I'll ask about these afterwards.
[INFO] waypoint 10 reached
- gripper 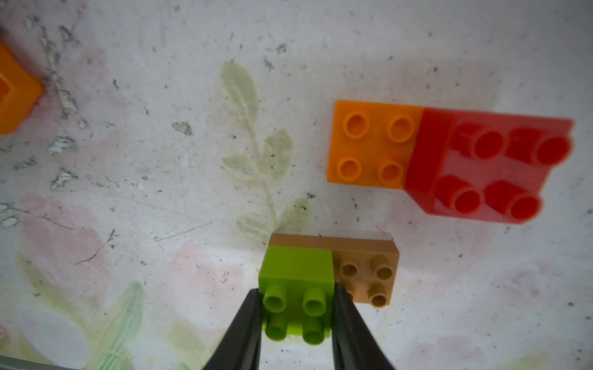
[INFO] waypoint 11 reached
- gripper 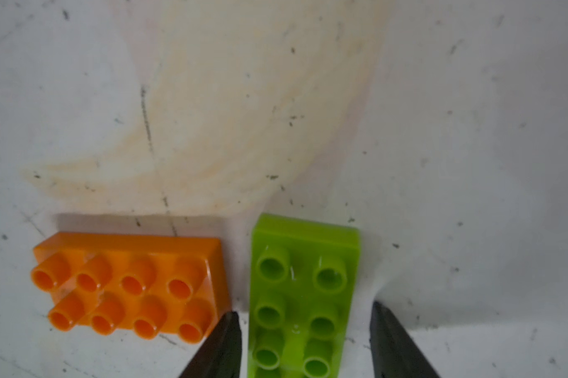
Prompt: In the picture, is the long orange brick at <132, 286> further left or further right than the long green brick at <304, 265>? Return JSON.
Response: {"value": "left"}

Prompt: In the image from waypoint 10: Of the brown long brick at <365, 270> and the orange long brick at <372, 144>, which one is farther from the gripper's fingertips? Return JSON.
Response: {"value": "orange long brick"}

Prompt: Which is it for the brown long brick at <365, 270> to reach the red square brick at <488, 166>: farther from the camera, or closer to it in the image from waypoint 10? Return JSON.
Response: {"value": "closer"}

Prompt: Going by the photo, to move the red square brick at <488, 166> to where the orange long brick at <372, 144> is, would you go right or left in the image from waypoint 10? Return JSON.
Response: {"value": "left"}

